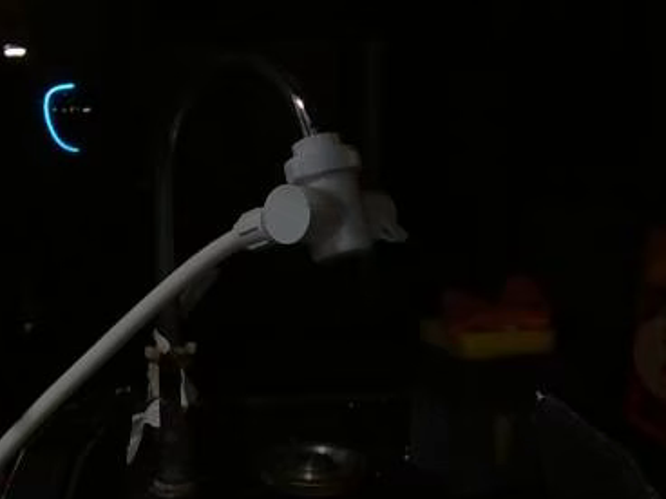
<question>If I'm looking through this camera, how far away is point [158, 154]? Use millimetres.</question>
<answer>~477 millimetres.</answer>
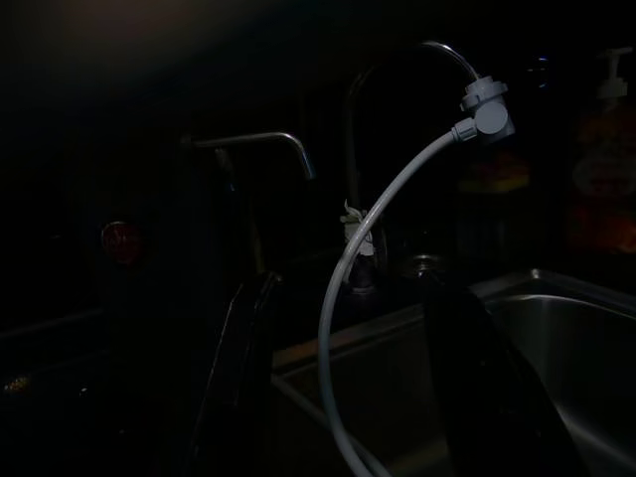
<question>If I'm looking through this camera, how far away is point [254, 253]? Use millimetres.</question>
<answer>~452 millimetres.</answer>
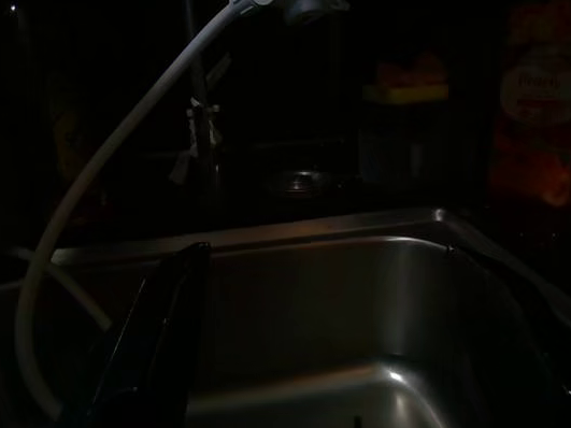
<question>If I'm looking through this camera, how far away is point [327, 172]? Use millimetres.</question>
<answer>~552 millimetres.</answer>
